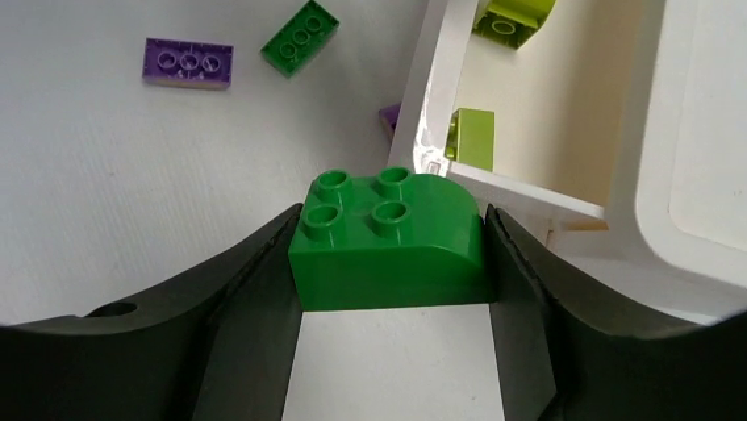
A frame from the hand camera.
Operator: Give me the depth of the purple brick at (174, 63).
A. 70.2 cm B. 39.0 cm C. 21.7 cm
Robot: B
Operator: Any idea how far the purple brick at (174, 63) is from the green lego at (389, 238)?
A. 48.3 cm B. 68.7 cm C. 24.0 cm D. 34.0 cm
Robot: D
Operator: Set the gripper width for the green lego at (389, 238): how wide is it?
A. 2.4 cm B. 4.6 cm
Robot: B
